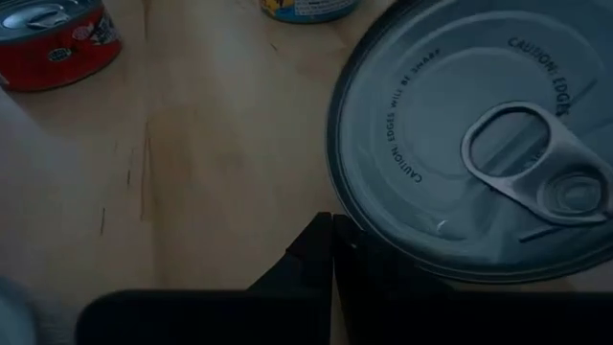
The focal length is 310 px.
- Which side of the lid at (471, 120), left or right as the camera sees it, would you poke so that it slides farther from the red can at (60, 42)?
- left
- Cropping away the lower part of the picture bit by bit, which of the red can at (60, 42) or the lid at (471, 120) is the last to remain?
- the red can
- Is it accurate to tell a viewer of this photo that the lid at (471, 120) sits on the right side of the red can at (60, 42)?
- yes
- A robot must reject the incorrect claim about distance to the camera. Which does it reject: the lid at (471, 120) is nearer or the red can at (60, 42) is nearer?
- the red can is nearer
